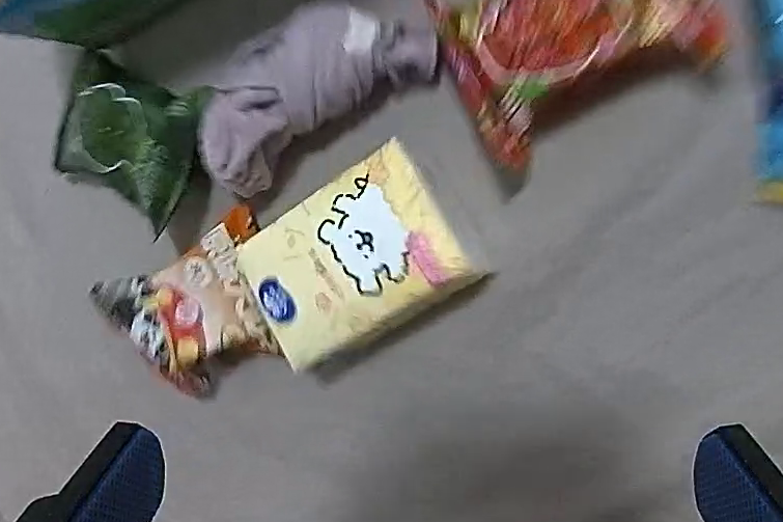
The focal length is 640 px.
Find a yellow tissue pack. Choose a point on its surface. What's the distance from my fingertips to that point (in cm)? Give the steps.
Where the fingertips would meet: at (437, 418), depth ≈ 12.9 cm
Yellow tissue pack: at (366, 255), depth ≈ 29.1 cm
Ahead = object depth − fingertip depth = 29.1 − 12.9 = 16.2 cm
Right of the fingertips ≈ -3.1 cm
Down from the fingertips ≈ -3.0 cm
Total distance = √(ahead² + right² + down²) = √(16.2² + (-3.1)² + (-3.0)²) = 16.8 cm
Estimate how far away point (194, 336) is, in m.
0.333
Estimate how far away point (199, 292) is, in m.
0.335
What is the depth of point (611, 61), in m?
0.262
